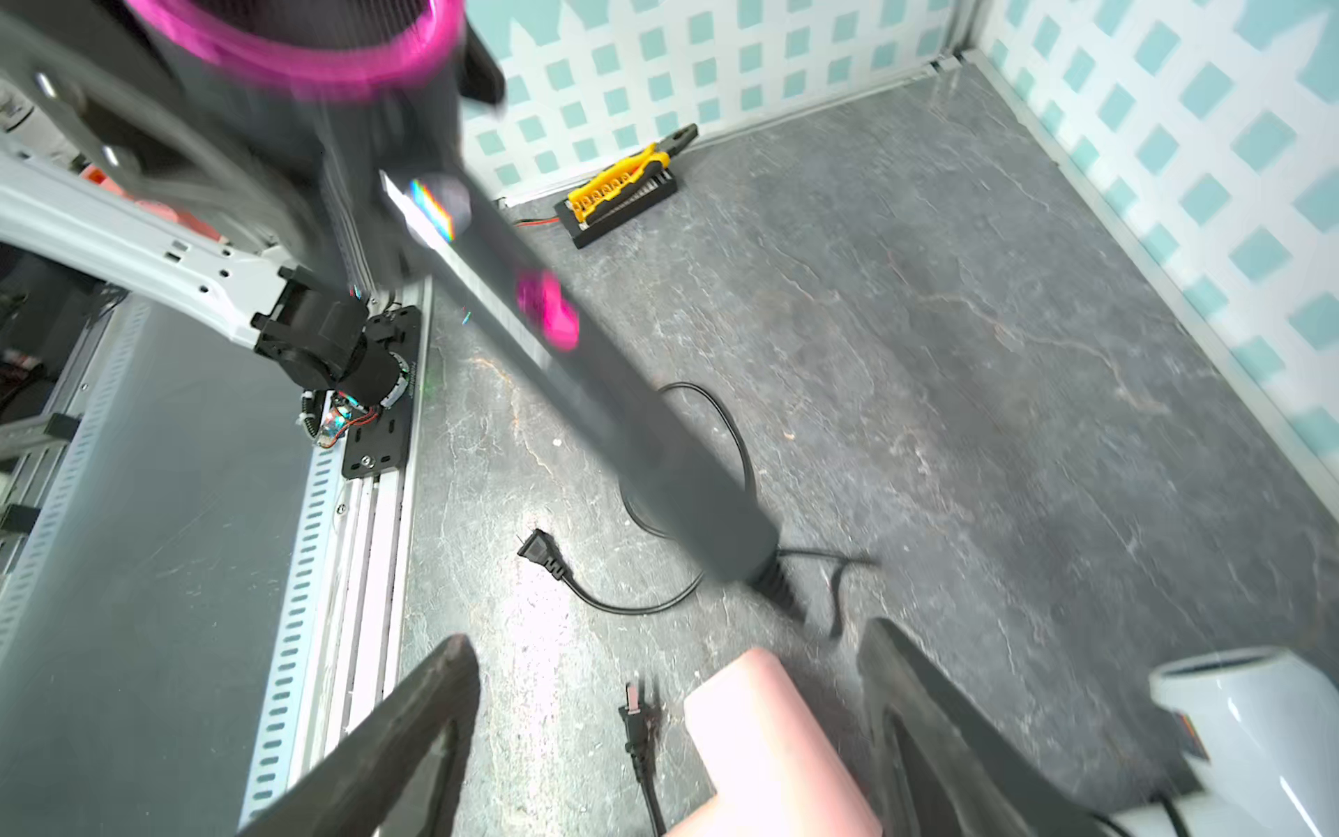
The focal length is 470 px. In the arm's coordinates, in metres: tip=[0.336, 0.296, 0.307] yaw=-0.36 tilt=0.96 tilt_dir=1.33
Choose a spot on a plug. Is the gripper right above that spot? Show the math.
Plug: pixel (537, 550)
Going straight down, the gripper lands at: (721, 674)
Offset right in the image ~ -0.163 m
Offset up in the image ~ 0.090 m
Image right, in the arm's axes = (cos(yaw), sin(yaw)) = (cos(-0.36), sin(-0.36)) = (0.936, -0.352)
Image up, in the arm's axes = (-sin(yaw), cos(yaw)) = (0.352, 0.936)
Move = offset right * image right + offset up * image up = -0.163 * (0.936, -0.352) + 0.090 * (0.352, 0.936) = (-0.121, 0.142) m
Goal = tip + move = (0.336, 0.296) + (-0.121, 0.142) = (0.215, 0.438) m
Distance to move = sqrt((-0.121)**2 + 0.142**2) = 0.187 m
Lined up (within 0.02 m)? 0.187 >= 0.02, so no
